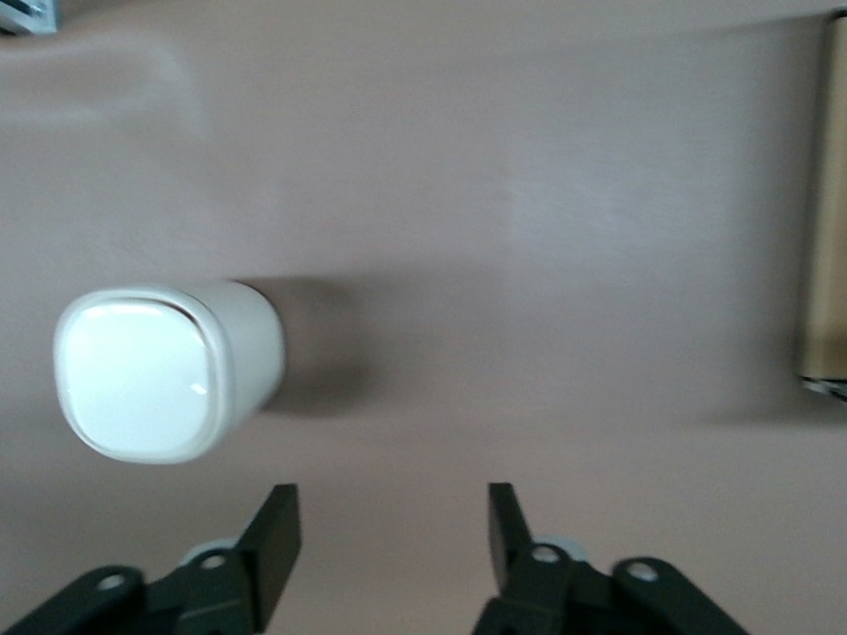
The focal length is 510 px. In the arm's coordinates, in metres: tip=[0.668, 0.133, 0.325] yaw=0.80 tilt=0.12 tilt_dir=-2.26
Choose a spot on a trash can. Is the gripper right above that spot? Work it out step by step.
Trash can: pixel (164, 373)
Going straight down, the gripper lands at: (462, 326)
Offset right in the image ≈ -0.204 m
Offset up in the image ≈ -0.011 m
Image right, in the arm's axes = (cos(yaw), sin(yaw)) = (cos(0.80), sin(0.80)) = (0.697, 0.717)
Image up, in the arm's axes = (-sin(yaw), cos(yaw)) = (-0.717, 0.697)
Move = offset right · image right + offset up · image up = -0.204 · (0.697, 0.717) + (-0.011) · (-0.717, 0.697) = (-0.134, -0.154) m
Goal = tip + move = (0.668, 0.133) + (-0.134, -0.154) = (0.534, -0.021) m
Length of the move = √((-0.134)² + (-0.154)²) = 0.204 m
Lined up (within 0.02 m)? 0.204 ≥ 0.02, so no
